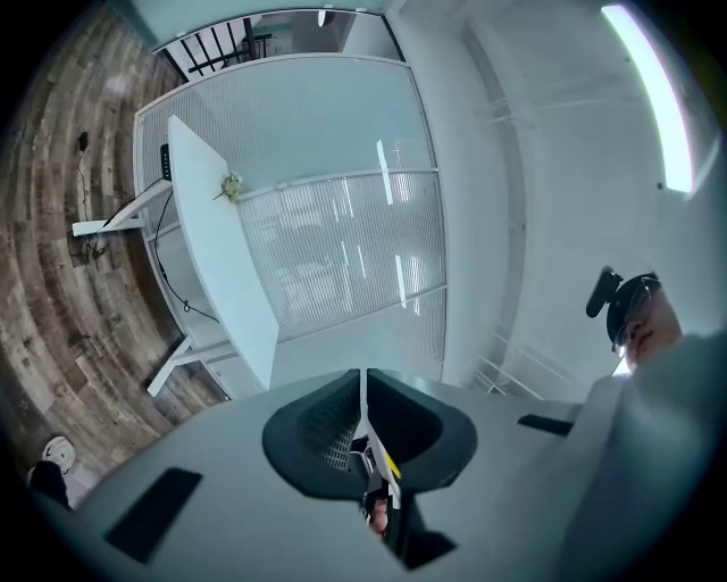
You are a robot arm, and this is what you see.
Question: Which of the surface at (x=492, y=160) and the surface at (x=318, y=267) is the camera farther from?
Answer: the surface at (x=492, y=160)

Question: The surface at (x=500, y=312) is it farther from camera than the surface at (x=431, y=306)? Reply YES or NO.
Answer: YES

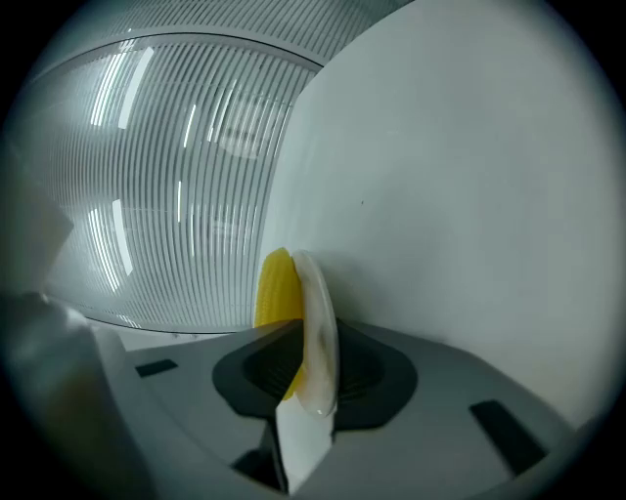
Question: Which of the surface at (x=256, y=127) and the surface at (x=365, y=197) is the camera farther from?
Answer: the surface at (x=256, y=127)

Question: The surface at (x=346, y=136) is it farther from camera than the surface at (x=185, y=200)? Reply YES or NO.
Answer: NO

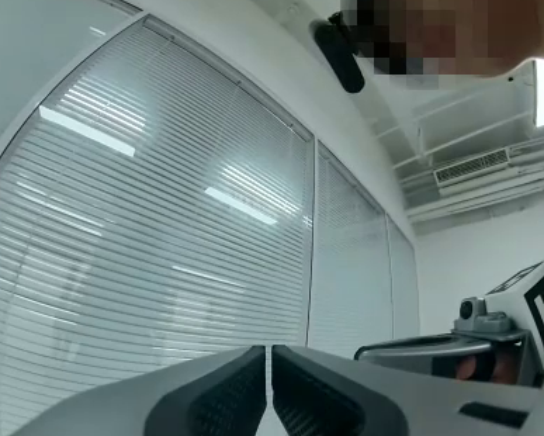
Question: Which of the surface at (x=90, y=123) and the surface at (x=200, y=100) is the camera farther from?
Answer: the surface at (x=200, y=100)

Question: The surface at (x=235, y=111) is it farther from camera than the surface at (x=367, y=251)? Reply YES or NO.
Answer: NO

